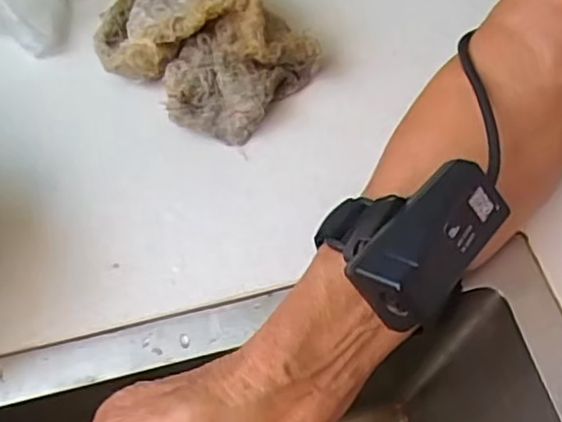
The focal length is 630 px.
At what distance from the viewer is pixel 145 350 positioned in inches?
11.87

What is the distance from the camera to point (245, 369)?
0.834 feet

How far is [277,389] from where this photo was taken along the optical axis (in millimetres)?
250

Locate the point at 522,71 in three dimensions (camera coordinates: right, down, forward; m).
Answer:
(0.113, -0.066, 0.307)

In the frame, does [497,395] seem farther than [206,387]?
Yes

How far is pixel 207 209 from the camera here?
33.4 cm

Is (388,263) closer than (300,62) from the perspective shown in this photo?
Yes

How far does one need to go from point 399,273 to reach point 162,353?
133 millimetres

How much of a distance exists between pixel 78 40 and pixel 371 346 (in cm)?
24.6

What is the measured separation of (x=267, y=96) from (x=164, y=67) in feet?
0.204

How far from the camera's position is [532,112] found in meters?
0.304

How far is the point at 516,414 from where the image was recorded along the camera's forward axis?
331 mm

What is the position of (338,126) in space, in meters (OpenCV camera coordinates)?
(0.032, -0.048, 0.367)

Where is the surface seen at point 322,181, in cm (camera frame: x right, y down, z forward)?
(2.2, -1.6, 34.7)

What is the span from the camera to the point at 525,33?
12.23 inches

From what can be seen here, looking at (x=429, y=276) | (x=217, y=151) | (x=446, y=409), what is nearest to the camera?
(x=429, y=276)

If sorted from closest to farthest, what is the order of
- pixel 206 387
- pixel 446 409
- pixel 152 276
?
1. pixel 206 387
2. pixel 152 276
3. pixel 446 409

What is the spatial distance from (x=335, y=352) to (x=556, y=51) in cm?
17.5

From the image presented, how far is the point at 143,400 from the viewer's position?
26.0 centimetres

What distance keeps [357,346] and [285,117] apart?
0.146 meters

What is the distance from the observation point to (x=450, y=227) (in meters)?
0.240

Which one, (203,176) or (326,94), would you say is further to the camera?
(326,94)
